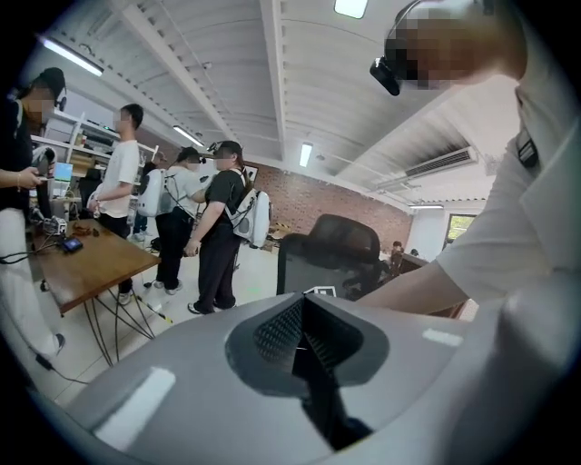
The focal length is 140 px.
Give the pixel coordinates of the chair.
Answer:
(331, 260)

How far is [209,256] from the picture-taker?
1168 mm

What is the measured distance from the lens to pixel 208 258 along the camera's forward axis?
116.9 centimetres
